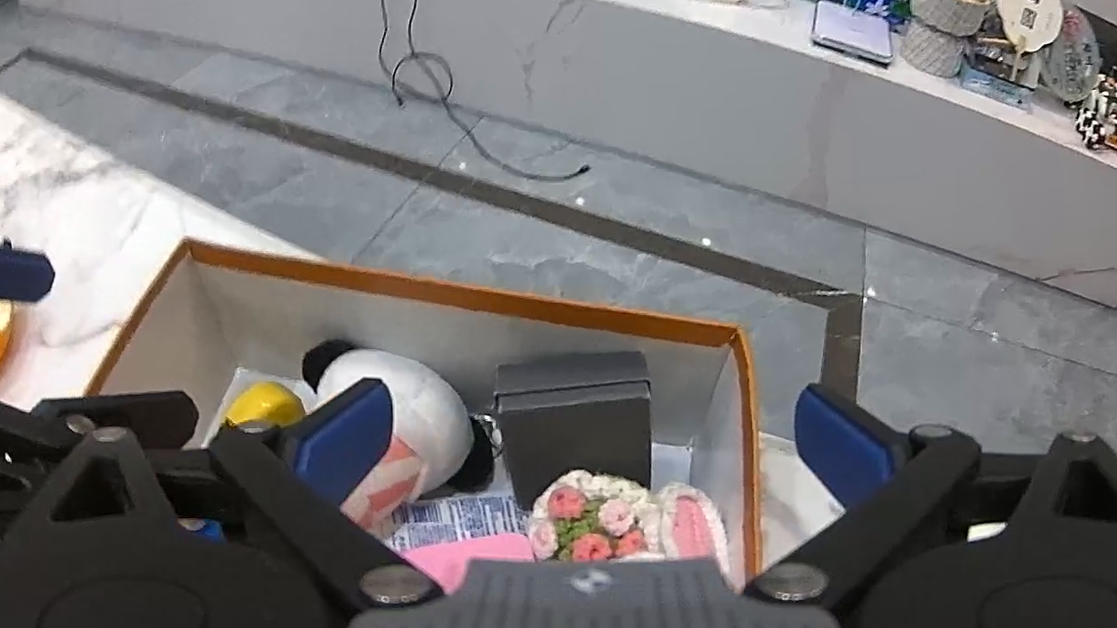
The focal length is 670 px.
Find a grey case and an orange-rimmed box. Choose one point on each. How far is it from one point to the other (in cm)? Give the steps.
Grey case: pixel (576, 416), depth ≈ 31.4 cm
Orange-rimmed box: pixel (462, 296), depth ≈ 31.4 cm
Difference in the image plane ≈ 7.9 cm
Depth difference = 31.4 − 31.4 = 0.0 cm
Distance = √(difference in the image plane² + depth difference²) = √(7.9² + 0.0²) = 7.9 cm
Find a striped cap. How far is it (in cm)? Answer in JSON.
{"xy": [390, 487], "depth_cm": 29.2}
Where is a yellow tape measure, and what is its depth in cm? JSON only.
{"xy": [263, 404], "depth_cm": 31.8}
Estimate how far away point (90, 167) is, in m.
0.480
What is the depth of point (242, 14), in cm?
146.6
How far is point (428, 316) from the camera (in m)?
0.317
